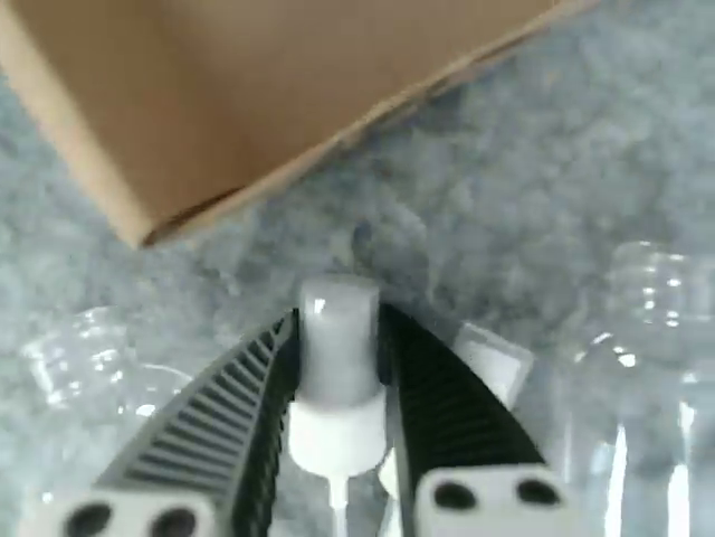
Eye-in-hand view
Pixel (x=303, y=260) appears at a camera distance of 12.9 centimeters.
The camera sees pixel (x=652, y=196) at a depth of 11.7 centimeters.
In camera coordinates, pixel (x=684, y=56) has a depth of 10.8 centimeters.
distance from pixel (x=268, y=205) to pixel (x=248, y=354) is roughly 3.8 centimeters
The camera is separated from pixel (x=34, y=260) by 13.5 centimeters.
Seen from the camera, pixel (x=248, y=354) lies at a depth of 11.1 centimeters.
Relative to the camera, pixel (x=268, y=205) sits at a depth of 12.6 centimeters.
